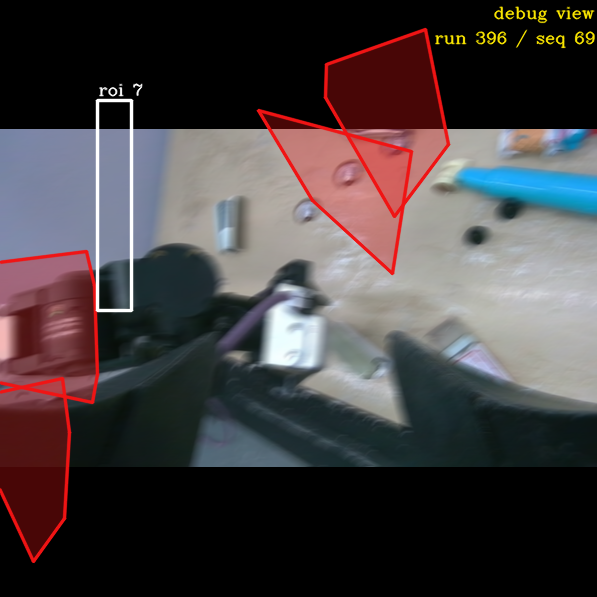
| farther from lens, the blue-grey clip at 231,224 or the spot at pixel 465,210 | blue-grey clip at 231,224 |
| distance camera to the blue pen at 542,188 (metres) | 0.297 |
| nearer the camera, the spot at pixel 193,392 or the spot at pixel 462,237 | spot at pixel 193,392 |
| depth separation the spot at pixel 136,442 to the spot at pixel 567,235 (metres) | 0.230 |
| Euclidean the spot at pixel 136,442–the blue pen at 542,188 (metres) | 0.383 |
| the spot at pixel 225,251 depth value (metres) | 0.587 |
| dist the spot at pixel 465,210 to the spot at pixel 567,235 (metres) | 0.103 |
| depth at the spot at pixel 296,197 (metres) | 0.517 |
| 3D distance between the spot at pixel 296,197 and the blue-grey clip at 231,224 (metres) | 0.134 |
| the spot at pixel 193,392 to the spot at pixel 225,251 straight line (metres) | 0.502 |
